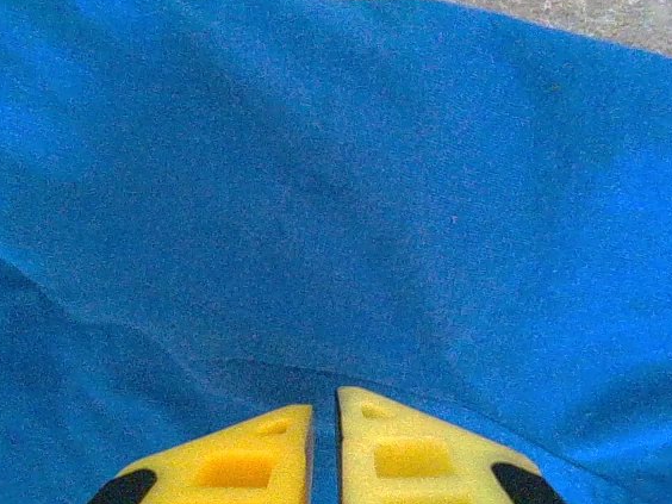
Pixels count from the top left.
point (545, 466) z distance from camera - 5 in.
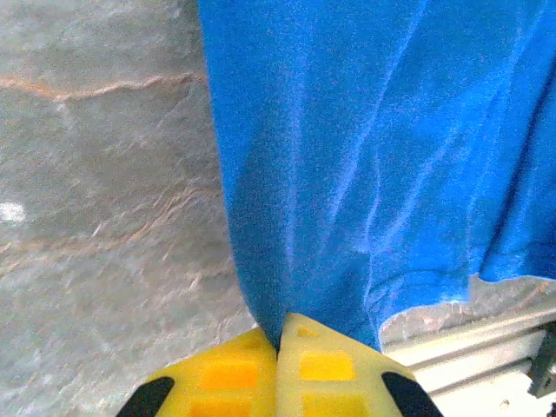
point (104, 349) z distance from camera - 4 in.
